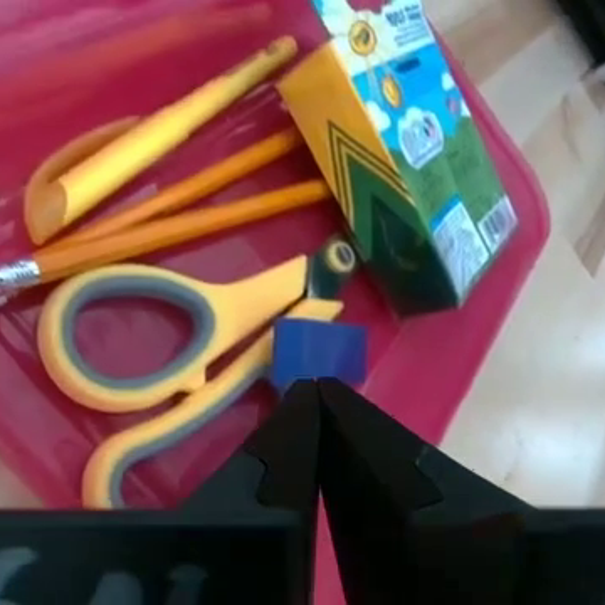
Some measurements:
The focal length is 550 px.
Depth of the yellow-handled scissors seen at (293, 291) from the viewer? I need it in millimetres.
176 millimetres
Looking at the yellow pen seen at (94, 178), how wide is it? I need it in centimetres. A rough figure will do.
1 centimetre
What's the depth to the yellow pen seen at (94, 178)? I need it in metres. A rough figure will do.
0.15 metres
